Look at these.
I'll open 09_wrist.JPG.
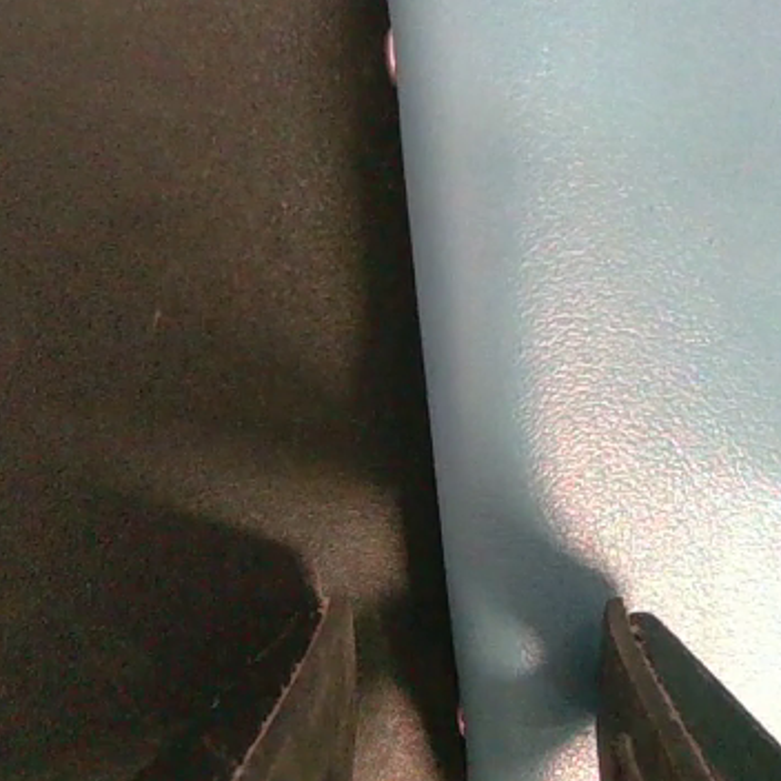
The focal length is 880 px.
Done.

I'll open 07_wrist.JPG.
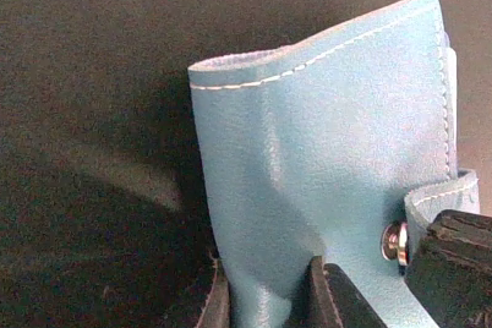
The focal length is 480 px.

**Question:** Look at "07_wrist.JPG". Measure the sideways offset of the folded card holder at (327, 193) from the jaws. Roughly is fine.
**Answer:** 1 cm to the right

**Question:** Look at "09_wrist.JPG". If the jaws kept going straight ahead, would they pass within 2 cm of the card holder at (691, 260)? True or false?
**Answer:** False

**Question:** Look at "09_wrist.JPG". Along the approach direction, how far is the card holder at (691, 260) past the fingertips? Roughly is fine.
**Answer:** 2 cm

